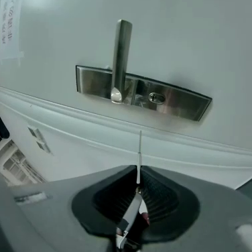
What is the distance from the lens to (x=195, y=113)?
0.20 m

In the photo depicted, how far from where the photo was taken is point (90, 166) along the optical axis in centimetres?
50.6

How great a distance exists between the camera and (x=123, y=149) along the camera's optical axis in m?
0.31

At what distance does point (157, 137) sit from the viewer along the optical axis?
0.900 ft

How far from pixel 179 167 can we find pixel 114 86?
370mm

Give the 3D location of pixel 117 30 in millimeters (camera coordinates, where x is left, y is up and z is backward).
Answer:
(16, 124, -100)

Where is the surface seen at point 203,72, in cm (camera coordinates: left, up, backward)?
(-15.4, 10.5, -15.0)

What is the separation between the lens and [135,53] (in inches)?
6.47

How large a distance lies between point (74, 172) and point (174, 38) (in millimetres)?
836

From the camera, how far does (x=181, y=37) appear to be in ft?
0.41

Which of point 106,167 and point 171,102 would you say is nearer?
point 171,102

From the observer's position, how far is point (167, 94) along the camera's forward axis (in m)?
0.19

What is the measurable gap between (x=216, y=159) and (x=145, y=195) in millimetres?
344

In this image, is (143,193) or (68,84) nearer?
(143,193)

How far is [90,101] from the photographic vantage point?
260 millimetres

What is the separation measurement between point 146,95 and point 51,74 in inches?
10.71

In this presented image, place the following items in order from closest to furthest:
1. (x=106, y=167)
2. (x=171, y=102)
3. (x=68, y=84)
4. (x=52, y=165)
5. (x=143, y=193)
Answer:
(x=143, y=193)
(x=171, y=102)
(x=68, y=84)
(x=106, y=167)
(x=52, y=165)
